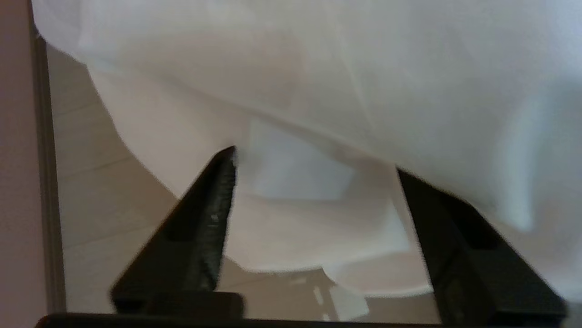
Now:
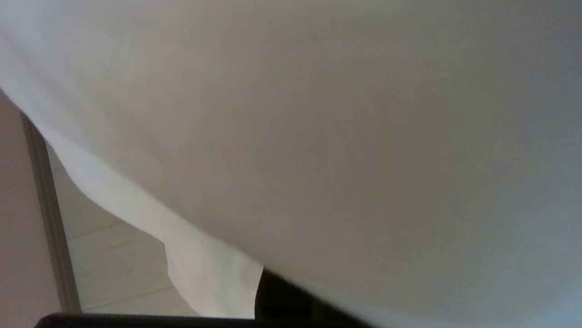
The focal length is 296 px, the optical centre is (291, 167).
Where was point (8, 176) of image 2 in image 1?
[19, 179]
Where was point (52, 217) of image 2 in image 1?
[55, 222]
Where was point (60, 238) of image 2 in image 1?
[59, 244]
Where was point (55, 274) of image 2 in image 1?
[48, 282]
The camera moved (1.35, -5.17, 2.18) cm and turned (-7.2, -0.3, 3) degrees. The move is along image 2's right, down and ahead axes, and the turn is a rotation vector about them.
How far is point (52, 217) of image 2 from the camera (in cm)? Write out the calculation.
Match in image 1: (55, 222)
Lens distortion: small
Corrected for the turn = (55, 222) rotated by (7.2, 0.3, -3) degrees = (64, 196)
Disparity in y = 196 - 217 = -21 px
Pixels from centre = 196 - 167 = 29 px
Depth = (focal length * move down - pixels from centre * move ahead) / disparity = (296 * (-5.17) - 29 * 2.18) / (-21) = (-1530.32 - 63.22) / (-21) = -1593.54 / (-21) = 75.9 cm
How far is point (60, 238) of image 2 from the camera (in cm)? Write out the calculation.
Match in image 1: (59, 244)
Lens distortion: small
Corrected for the turn = (59, 244) rotated by (7.2, 0.3, -3) degrees = (71, 217)
Disparity in y = 217 - 238 = -21 px
Pixels from centre = 217 - 167 = 50 px
Depth = (focal length * move down - pixels from centre * move ahead) / disparity = (296 * (-5.17) - 50 * 2.18) / (-21) = (-1530.32 - 109) / (-21) = -1639.32 / (-21) = 78.1 cm
